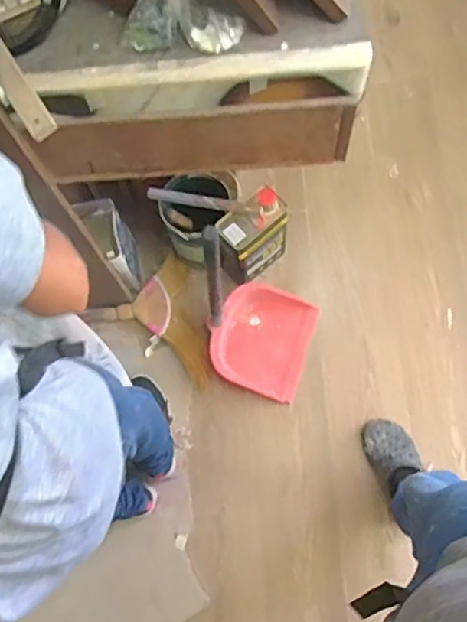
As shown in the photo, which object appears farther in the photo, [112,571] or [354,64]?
[112,571]

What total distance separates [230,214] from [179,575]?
888mm

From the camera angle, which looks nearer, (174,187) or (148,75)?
(148,75)

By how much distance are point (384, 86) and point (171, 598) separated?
155.5 centimetres

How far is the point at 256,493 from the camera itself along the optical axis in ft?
4.714

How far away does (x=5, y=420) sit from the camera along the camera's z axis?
0.452m

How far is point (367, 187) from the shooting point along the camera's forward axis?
1.680m

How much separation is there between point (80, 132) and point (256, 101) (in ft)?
0.968

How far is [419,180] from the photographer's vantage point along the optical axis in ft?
5.513

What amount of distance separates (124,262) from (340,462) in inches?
29.35

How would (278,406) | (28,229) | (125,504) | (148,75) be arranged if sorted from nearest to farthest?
(28,229) < (148,75) < (125,504) < (278,406)

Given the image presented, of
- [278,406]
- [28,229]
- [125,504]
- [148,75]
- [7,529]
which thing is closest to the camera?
[28,229]

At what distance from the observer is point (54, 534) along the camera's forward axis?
534 millimetres

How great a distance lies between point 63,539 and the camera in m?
0.555

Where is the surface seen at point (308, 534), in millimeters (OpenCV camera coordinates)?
(187, 559, 1399)

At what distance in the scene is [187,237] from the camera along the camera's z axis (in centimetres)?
143.7

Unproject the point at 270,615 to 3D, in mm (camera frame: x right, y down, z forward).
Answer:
(90, 743, 1354)

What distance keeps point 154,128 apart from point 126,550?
993 millimetres

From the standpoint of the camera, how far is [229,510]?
1431 mm

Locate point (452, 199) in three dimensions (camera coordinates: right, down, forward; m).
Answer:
(0.627, -0.318, 1.653)

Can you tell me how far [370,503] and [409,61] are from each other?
129.6cm

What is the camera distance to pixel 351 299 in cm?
158.4

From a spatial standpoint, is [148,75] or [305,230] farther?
[305,230]
